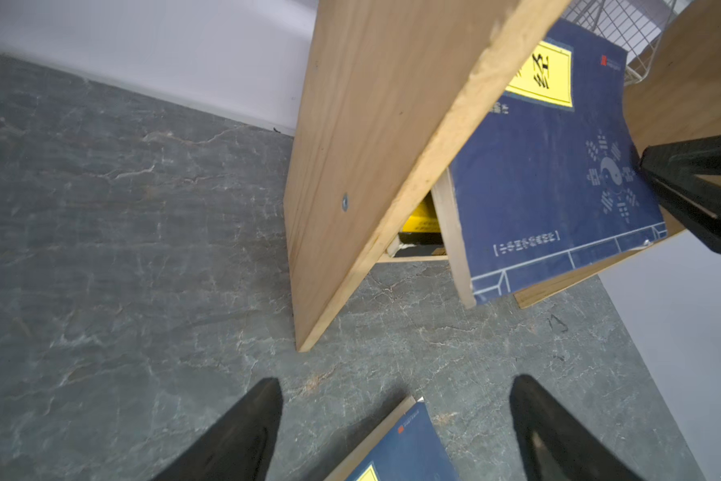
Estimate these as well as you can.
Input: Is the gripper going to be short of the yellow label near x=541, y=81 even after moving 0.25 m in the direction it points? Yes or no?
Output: no
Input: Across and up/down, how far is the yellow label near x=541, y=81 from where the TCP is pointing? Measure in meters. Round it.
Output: right by 0.08 m, then up by 0.09 m
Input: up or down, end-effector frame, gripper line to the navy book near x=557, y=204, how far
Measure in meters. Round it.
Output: up by 0.04 m
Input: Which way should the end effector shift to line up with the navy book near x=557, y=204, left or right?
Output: right
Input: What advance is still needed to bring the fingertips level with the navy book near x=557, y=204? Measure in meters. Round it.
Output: 0.07 m
